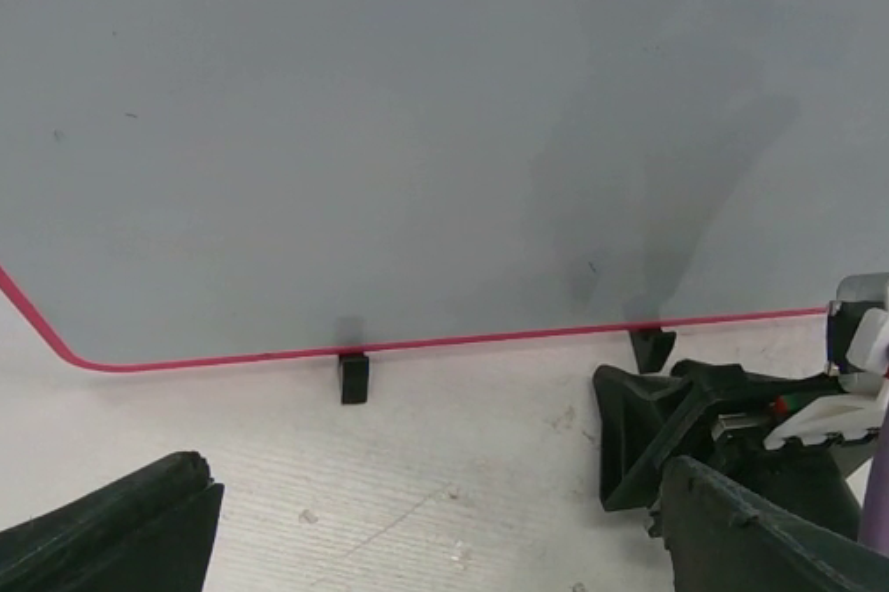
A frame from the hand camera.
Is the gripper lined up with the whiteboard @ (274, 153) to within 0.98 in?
no
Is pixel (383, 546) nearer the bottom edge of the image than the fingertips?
Yes.
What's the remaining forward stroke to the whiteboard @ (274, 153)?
0.124 m ahead.
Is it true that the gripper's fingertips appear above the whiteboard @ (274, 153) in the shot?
No.
